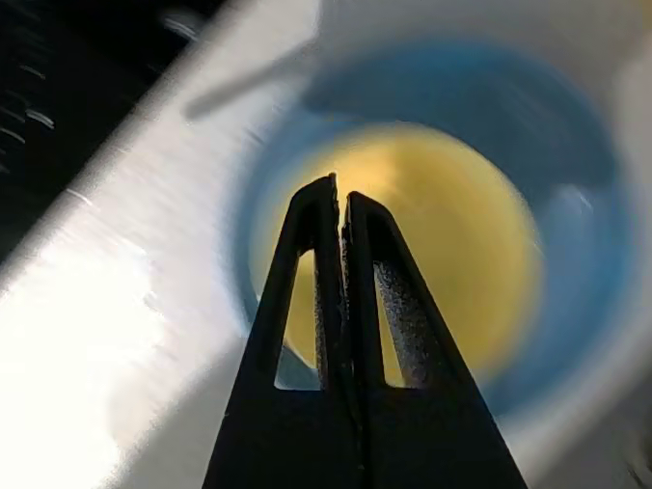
| pixel (565, 172) camera distance | 12.7 inches. |
| viewer distance to pixel (497, 393) | 13.1 inches. |
| depth to pixel (16, 313) | 11.4 inches. |
| pixel (263, 251) camera range | 11.7 inches. |
